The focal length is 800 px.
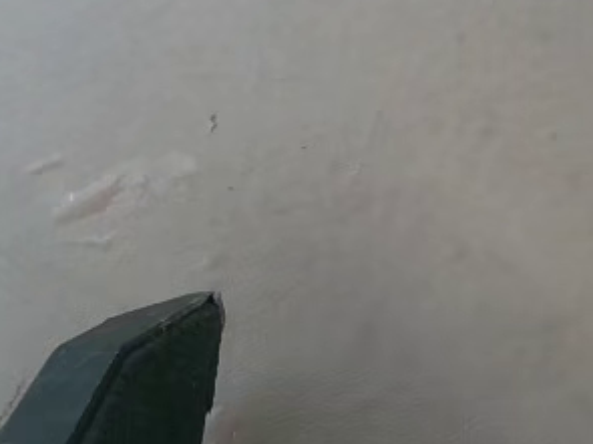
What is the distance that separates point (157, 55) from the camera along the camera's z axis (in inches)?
5.95

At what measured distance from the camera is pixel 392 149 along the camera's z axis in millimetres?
134

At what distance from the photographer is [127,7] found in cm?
16.0

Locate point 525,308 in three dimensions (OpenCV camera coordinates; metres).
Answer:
(0.033, 0.013, 0.112)

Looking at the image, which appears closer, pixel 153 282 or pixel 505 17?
pixel 153 282

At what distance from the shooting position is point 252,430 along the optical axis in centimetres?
10.6

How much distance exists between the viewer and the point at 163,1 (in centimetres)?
16.0

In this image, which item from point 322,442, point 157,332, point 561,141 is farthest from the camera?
point 561,141

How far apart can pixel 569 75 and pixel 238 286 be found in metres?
0.072

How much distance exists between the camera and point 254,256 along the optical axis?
0.124 metres

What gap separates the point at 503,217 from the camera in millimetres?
123

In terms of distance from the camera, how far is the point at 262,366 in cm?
11.2

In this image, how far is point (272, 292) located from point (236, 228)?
14mm

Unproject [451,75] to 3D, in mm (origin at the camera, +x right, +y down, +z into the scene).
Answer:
(28, -27, 143)

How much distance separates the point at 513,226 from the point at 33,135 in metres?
0.082

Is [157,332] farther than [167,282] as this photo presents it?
No

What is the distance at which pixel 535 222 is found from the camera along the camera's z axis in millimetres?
122

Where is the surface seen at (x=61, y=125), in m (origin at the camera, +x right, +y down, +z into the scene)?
(-0.039, -0.016, 0.143)

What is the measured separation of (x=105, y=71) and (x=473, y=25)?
68 millimetres

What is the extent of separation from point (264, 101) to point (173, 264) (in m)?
0.035

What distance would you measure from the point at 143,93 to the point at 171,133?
0.037ft

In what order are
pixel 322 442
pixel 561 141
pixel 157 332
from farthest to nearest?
pixel 561 141
pixel 322 442
pixel 157 332
